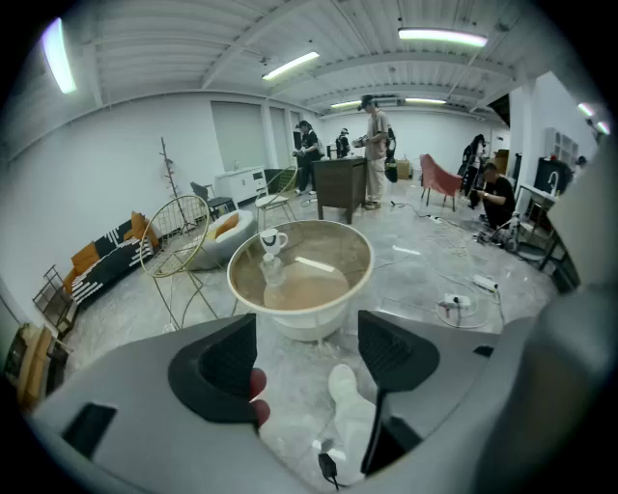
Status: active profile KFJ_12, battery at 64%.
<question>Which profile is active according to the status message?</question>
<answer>KFJ_12</answer>
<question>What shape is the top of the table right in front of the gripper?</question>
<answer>Round</answer>
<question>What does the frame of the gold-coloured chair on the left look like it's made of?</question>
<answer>It looks like it is made of thin metal rods or wire.</answer>
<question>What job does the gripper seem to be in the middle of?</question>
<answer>Possibly handling the white cup</answer>
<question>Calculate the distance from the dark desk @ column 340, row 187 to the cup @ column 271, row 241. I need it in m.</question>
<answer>1.33 m.</answer>
